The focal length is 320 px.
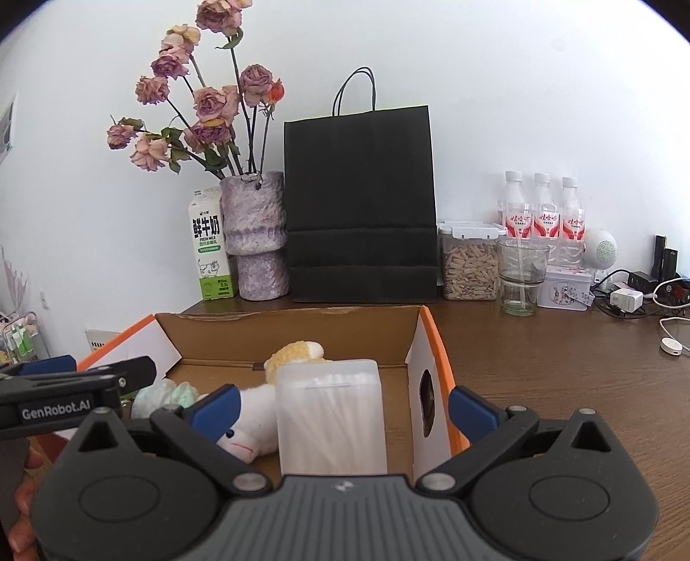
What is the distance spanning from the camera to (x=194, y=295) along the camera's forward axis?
0.769 m

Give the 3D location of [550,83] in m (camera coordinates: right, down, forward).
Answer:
(0.407, -0.453, 0.416)

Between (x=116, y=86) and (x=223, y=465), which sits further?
(x=116, y=86)

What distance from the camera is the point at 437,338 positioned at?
244 millimetres

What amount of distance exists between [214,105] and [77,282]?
0.968 metres

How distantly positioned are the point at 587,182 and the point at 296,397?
669 mm

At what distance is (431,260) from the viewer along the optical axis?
0.497 m

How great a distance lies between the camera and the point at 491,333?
39.9cm

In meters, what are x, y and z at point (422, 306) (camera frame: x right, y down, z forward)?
(0.075, -0.005, 0.309)

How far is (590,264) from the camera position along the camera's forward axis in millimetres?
488

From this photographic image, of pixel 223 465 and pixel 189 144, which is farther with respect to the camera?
pixel 189 144

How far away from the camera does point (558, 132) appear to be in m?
0.453

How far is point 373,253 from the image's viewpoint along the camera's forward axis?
520 millimetres

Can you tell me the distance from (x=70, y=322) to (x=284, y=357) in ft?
4.297

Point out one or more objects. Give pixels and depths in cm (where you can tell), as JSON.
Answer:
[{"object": "seed jar", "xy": [470, 266], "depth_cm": 49.5}, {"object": "translucent white swab box", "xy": [330, 414], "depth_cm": 17.9}, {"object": "glass", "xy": [522, 276]}]

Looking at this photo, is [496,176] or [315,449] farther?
[496,176]

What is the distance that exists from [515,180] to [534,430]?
1.819 feet

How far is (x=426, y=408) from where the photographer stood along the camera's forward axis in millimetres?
222
